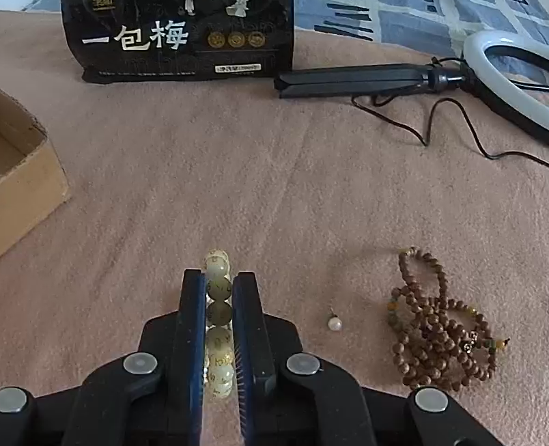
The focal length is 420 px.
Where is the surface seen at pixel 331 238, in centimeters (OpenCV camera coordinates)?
(4.1, 1.1, 30.4)

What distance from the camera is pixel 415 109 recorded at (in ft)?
1.322

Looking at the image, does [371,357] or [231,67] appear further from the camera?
[231,67]

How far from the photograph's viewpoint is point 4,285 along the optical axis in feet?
0.840

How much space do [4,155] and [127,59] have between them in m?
0.160

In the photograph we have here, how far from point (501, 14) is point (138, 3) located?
66.3cm

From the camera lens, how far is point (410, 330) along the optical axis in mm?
237

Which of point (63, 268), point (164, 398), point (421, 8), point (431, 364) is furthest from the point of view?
point (421, 8)

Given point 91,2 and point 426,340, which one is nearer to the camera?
point 426,340

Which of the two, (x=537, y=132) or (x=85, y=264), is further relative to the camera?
(x=537, y=132)

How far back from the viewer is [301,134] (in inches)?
14.62

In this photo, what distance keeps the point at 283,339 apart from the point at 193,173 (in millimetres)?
256

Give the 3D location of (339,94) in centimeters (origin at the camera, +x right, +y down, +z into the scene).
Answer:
(6.7, -12.5, 40.1)

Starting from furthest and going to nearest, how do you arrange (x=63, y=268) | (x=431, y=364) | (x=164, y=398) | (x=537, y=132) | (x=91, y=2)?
(x=537, y=132), (x=91, y=2), (x=63, y=268), (x=431, y=364), (x=164, y=398)

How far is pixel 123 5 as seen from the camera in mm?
352

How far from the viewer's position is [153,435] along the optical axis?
67mm

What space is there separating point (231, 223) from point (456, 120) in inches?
10.21

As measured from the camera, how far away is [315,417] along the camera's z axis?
0.073 metres

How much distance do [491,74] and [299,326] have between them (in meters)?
0.354

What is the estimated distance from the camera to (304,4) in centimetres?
57.9

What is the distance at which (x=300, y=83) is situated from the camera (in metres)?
0.385

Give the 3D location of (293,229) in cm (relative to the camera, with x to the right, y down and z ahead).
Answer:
(1.4, 0.5, 30.7)

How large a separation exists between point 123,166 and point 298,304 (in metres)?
0.186
